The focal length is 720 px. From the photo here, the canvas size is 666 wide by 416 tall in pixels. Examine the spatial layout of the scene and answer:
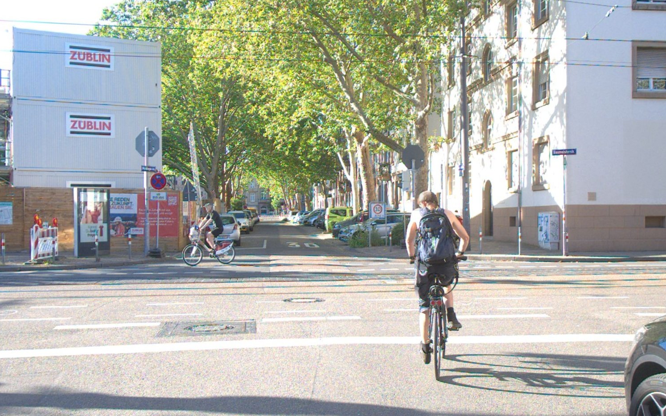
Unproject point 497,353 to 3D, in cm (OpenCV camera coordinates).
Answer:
(189, 159, 820)

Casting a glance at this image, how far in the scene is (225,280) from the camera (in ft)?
59.2

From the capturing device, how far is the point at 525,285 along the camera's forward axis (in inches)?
622

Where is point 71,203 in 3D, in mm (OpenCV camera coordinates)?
(-10678, -164, 29769)

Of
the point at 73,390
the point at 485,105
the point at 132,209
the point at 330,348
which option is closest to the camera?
the point at 73,390

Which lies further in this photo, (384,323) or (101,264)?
(101,264)

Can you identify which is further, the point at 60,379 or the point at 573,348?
the point at 573,348

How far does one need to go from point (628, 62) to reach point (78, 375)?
2433 cm

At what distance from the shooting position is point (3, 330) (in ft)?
34.6

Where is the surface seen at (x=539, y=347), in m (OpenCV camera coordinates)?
(2.49, 1.60, 8.59)

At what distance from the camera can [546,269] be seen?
66.2 feet

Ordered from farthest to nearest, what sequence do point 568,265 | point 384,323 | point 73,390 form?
point 568,265 → point 384,323 → point 73,390

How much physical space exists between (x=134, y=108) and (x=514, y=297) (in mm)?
23310

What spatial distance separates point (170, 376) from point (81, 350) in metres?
2.18

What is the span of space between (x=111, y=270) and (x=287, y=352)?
1457 cm

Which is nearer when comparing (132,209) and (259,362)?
(259,362)

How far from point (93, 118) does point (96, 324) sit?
22.6m

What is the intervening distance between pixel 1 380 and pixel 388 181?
58361mm

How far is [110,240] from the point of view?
2692 centimetres

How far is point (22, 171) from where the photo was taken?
30399 mm

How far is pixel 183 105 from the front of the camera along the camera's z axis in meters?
69.3

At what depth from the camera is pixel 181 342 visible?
9093 mm

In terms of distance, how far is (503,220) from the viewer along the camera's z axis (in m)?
33.4
